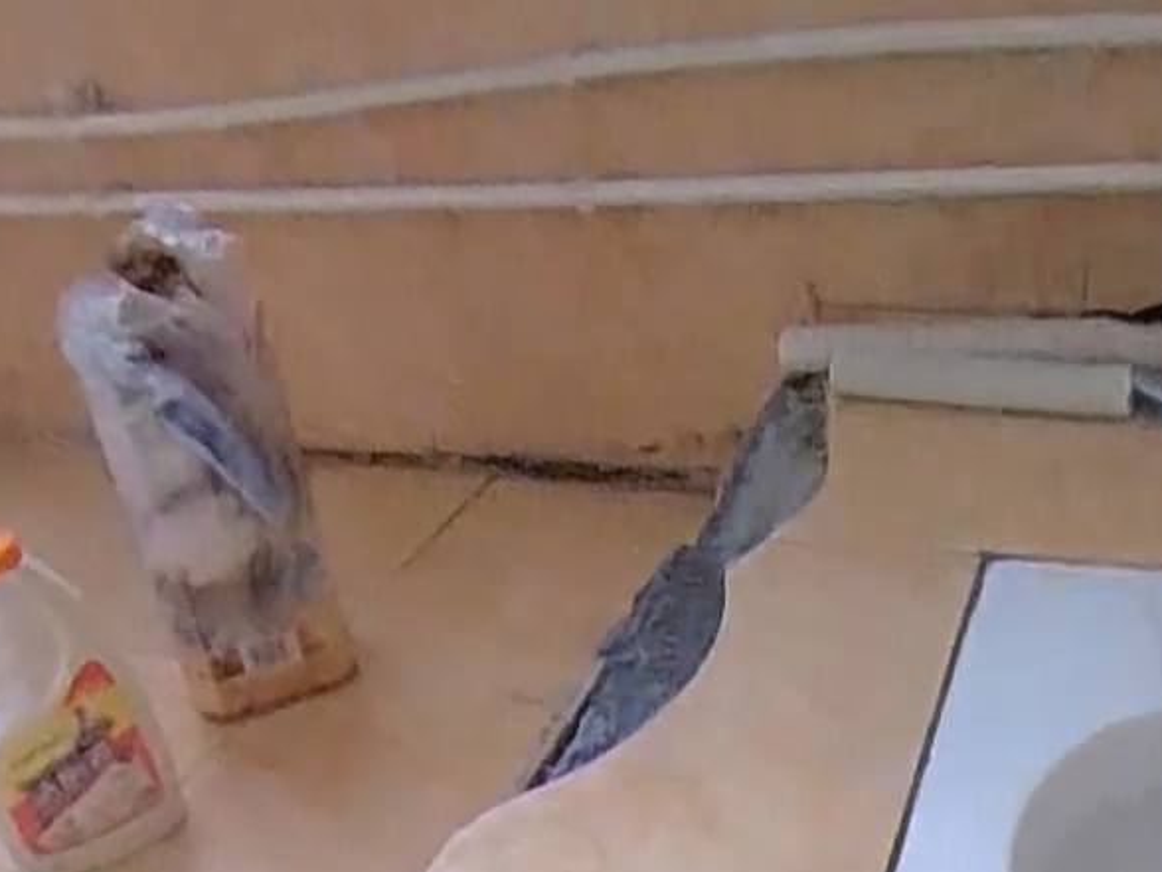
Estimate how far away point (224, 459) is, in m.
0.88
